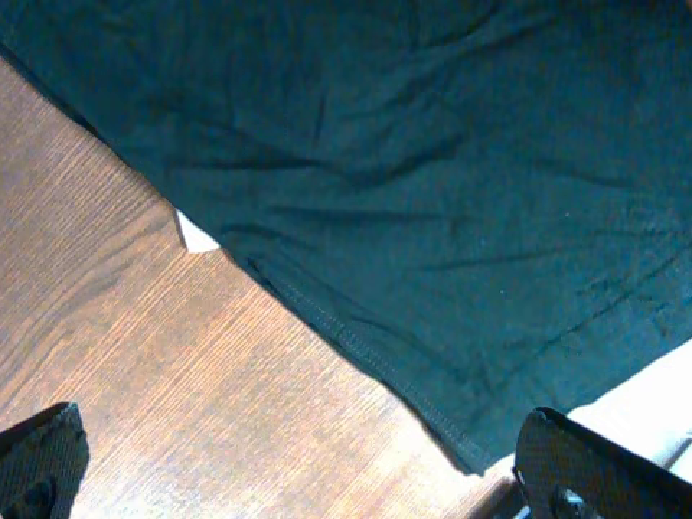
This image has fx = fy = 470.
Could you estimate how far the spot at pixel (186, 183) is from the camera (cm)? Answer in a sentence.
The spot at pixel (186, 183) appears at a camera distance of 28.0 cm.

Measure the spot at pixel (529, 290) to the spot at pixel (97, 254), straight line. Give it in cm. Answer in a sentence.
Taking depth into account, the spot at pixel (529, 290) and the spot at pixel (97, 254) are 29.1 cm apart.

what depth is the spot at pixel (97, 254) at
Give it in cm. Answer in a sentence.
The distance from the camera to the spot at pixel (97, 254) is 28.7 cm.

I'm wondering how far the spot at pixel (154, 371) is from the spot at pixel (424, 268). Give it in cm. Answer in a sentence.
The straight-line distance between the spot at pixel (424, 268) and the spot at pixel (154, 371) is 19.4 cm.

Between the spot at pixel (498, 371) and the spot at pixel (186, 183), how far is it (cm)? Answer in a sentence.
The estimated distance from the spot at pixel (498, 371) to the spot at pixel (186, 183) is 24.7 cm.

